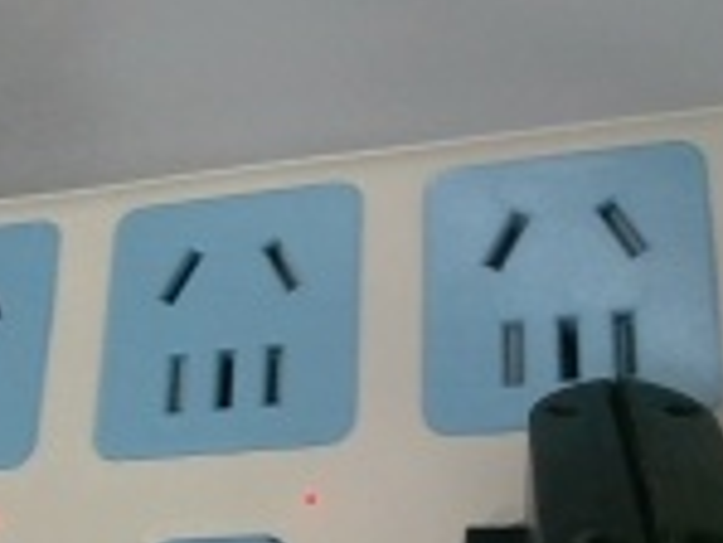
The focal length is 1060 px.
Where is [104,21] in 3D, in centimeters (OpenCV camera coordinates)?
(-4.4, -4.3, 20.0)

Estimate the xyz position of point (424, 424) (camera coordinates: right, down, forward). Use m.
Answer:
(0.007, 0.017, 0.119)

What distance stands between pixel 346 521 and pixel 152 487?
2.5 cm

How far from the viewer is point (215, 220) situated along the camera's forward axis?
139mm

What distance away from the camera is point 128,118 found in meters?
0.189

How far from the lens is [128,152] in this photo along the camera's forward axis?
0.611 feet

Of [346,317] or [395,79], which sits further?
[395,79]

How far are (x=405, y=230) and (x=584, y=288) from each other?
0.077ft

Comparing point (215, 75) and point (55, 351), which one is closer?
point (55, 351)

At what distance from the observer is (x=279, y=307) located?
131 mm

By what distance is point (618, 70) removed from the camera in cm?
16.1

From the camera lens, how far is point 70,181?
18.8cm

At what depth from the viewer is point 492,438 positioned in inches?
4.54

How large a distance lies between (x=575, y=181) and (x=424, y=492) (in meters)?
0.041

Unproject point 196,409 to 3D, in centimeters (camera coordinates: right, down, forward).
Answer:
(-1.9, 1.7, 12.9)

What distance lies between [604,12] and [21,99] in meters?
0.103

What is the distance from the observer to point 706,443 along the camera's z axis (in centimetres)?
8.3

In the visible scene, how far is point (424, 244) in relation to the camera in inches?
5.03

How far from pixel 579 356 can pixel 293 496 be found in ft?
0.119

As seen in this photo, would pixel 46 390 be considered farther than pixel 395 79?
No

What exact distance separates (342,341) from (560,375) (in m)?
0.027
